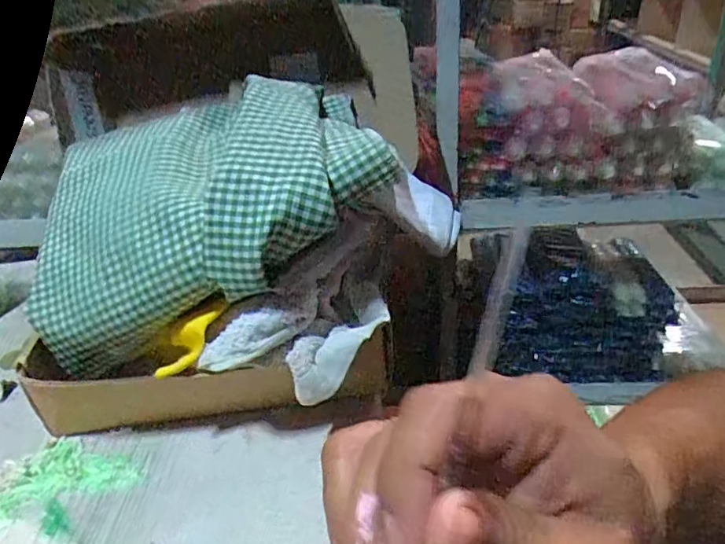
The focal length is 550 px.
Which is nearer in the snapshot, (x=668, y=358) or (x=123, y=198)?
(x=123, y=198)

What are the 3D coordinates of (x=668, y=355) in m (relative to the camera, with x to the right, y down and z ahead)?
(0.446, 0.122, 0.802)

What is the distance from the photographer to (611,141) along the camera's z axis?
25.42 inches

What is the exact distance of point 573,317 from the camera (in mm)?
766

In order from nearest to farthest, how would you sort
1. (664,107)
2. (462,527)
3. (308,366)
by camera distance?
(462,527) → (308,366) → (664,107)

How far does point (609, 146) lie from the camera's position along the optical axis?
2.127 feet

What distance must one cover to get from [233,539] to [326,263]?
0.19m

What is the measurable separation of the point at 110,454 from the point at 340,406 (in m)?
0.17

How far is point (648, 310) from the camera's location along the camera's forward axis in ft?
2.49

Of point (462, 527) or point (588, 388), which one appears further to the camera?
point (588, 388)

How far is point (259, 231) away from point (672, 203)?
55.6 cm

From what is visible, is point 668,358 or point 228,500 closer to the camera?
point 228,500

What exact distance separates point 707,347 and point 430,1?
62.9 centimetres

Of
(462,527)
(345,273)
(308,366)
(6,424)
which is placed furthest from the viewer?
(6,424)

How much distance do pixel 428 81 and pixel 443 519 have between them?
55.7 centimetres

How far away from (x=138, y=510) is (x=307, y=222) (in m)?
0.22

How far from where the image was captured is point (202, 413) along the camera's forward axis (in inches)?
16.55

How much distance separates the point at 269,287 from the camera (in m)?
0.34

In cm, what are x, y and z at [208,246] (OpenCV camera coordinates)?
(-9.6, -1.6, 34.3)

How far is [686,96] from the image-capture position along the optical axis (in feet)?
2.05

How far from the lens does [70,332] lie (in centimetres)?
39.5

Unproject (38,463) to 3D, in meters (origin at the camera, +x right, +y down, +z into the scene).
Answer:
(-0.235, 0.138, 0.398)

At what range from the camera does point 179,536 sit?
1.131 ft
